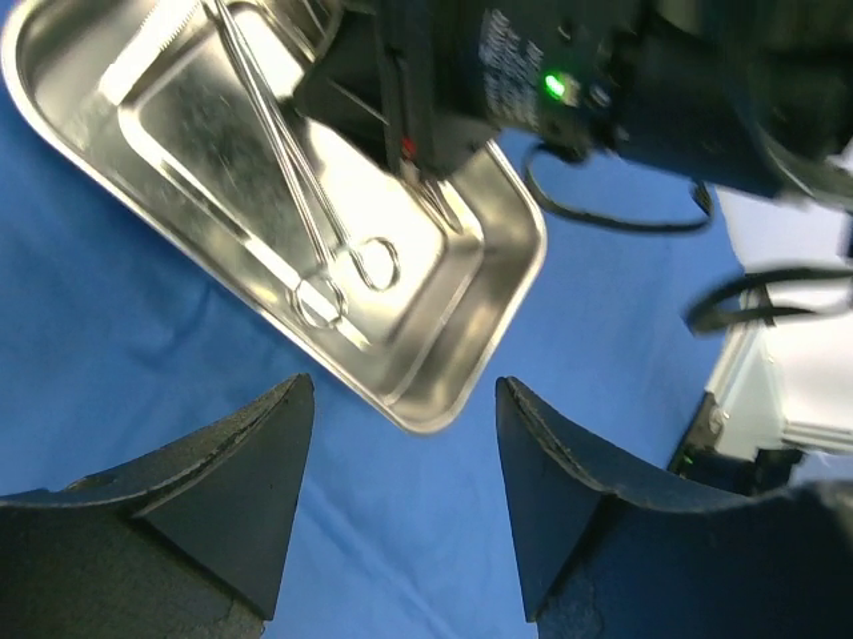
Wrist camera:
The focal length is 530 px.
<question>If the end effector travels 2.3 centimeters straight along where it's pointed, does it stop short of the blue cloth seen at (128, 349)?
(A) Yes (B) No</question>
<answer>A</answer>
<question>What's the depth of the shiny steel tray seen at (181, 153) in this frame?
(A) 22.8 centimeters (B) 170.9 centimeters (C) 44.6 centimeters (D) 87.3 centimeters</question>
<answer>A</answer>
<question>Would the gripper have to move left or right to meet the blue cloth seen at (128, 349)?
(A) right (B) left</question>
<answer>B</answer>
<question>How much lateral travel brings the tool tip in line with the shiny steel tray seen at (181, 153)?
(A) right by 10.3 centimeters (B) left by 10.3 centimeters</question>
<answer>B</answer>
